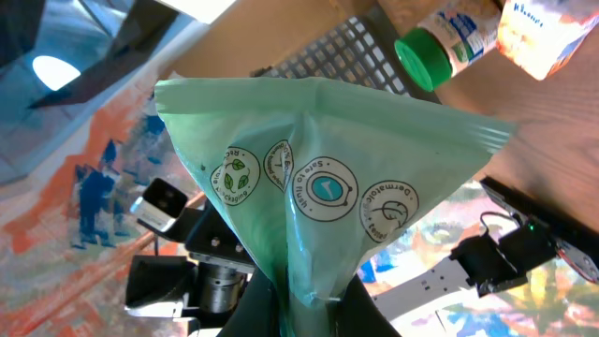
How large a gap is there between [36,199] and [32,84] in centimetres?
66.2

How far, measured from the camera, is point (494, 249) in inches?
19.68

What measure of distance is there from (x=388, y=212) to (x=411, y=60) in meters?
0.294

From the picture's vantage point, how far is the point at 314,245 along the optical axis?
0.070 meters

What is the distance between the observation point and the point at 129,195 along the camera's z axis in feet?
3.762

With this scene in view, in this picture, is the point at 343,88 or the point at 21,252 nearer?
the point at 343,88

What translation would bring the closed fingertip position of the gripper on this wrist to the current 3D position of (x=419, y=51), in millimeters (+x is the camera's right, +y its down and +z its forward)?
(120, -148, 199)

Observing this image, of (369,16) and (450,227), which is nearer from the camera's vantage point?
(369,16)

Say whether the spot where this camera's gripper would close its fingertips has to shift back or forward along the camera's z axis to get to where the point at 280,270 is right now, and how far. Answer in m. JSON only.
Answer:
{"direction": "back", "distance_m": 0.018}

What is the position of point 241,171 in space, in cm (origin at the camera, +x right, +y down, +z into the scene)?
(-1.4, 0.1, 7.4)

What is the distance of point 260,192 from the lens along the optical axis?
7.5 centimetres

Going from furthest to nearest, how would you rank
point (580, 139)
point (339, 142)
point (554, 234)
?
point (554, 234) → point (580, 139) → point (339, 142)

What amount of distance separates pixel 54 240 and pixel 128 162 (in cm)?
48.2

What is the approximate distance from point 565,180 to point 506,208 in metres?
0.216

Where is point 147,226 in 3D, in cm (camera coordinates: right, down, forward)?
(-14.7, 5.8, 29.8)

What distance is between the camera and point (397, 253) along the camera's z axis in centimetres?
115.7

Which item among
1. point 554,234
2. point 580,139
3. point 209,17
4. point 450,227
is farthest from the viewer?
point 450,227

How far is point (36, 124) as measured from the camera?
3.567ft

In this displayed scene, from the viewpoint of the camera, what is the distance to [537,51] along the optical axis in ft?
0.749

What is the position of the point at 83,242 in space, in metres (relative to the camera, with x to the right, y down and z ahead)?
(-0.856, 0.304, 1.209)

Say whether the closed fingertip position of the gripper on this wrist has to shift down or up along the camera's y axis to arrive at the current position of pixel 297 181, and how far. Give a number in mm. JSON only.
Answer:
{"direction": "up", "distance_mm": 32}

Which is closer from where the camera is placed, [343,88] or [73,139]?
[343,88]

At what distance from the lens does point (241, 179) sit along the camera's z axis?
2.92 inches

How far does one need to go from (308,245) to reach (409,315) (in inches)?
20.41

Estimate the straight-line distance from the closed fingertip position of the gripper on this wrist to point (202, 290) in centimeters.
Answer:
28.2

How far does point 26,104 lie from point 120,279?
791 mm

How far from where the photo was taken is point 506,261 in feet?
1.595
